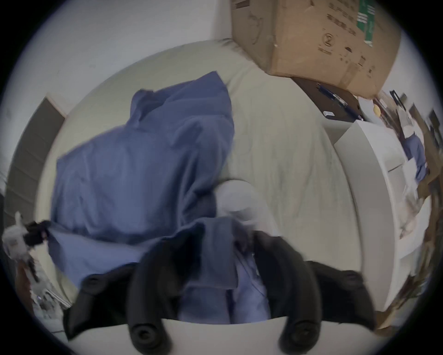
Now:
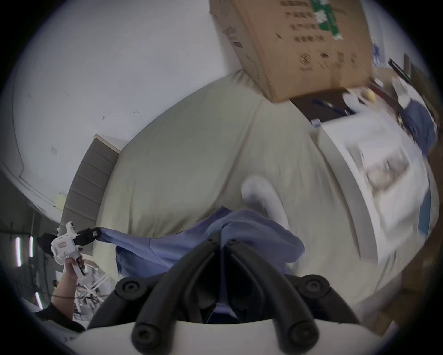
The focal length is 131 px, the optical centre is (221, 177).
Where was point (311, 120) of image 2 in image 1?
[322, 110]
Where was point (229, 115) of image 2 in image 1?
[200, 73]
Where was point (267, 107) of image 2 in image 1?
[260, 75]
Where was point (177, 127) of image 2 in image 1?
[126, 84]
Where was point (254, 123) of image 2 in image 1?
[237, 87]
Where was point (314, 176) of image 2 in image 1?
[331, 197]
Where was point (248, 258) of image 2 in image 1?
on the gripper
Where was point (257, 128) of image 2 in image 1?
[241, 94]
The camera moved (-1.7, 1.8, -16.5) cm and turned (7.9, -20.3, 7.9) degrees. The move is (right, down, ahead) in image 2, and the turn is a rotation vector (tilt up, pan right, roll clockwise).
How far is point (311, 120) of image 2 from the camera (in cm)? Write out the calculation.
Same point in image 1: (322, 110)
Lens distortion: too large to triangulate
Estimated depth: about 29.2 cm
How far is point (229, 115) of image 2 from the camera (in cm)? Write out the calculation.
Same point in image 1: (200, 73)
Lens distortion: too large to triangulate
Estimated depth: about 46.3 cm
